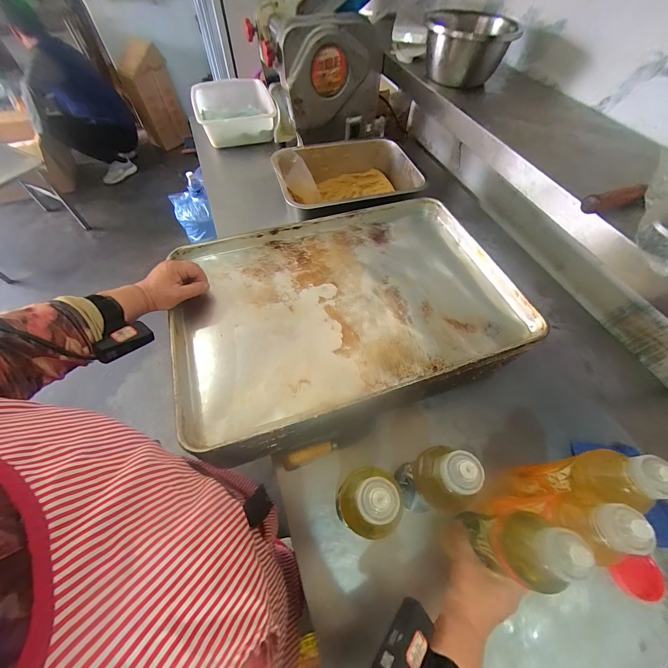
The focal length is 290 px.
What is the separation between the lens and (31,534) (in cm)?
15.9

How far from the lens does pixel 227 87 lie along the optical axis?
1.110m

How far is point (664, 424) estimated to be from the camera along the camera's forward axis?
1.780ft

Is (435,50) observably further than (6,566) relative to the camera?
Yes

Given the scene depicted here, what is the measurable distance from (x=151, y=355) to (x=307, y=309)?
1.306 m

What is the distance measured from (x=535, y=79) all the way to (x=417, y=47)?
0.291 meters

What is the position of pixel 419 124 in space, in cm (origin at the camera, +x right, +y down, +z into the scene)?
(32.4, -79.6, 108.6)

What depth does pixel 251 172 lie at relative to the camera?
1042 millimetres

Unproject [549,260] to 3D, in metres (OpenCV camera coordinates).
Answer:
(0.578, -0.196, 0.768)

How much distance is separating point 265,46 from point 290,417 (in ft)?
2.765

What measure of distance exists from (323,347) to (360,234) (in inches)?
11.89

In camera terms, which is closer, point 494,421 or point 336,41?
point 494,421

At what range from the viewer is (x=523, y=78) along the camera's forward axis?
2.253 feet

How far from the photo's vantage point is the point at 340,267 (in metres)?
0.585

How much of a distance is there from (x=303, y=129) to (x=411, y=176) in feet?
1.114

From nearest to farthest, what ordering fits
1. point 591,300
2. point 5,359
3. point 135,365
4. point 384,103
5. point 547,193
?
1. point 5,359
2. point 547,193
3. point 591,300
4. point 384,103
5. point 135,365

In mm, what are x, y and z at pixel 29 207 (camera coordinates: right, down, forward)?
(-2041, -850, 1915)

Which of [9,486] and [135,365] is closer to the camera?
[9,486]

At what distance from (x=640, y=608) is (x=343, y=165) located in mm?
1036

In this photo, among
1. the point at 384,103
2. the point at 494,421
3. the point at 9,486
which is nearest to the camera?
the point at 9,486

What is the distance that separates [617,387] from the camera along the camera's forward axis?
1.910ft

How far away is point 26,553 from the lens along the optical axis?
152 mm

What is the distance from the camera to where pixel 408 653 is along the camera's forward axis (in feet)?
0.894
